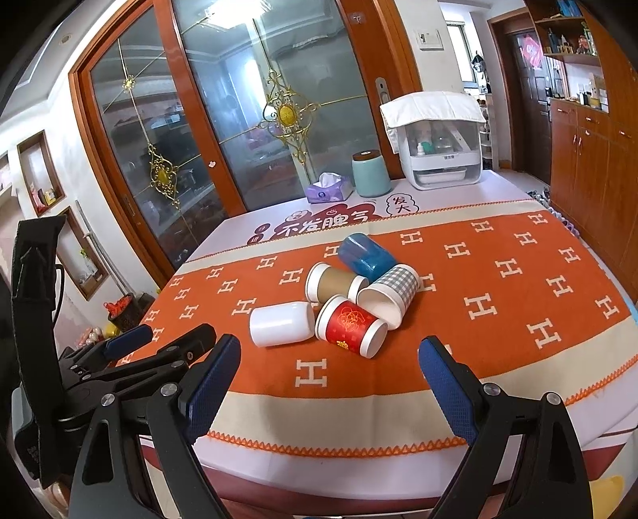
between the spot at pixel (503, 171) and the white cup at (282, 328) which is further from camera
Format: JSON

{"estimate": "spot at pixel (503, 171)"}

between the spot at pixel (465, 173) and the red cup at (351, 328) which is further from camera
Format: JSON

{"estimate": "spot at pixel (465, 173)"}

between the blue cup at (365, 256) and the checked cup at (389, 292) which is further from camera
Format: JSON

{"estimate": "blue cup"}

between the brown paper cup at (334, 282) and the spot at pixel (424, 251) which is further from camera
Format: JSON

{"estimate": "spot at pixel (424, 251)"}

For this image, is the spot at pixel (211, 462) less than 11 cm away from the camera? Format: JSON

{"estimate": false}

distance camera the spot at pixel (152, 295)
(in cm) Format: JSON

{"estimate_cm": 153.9}

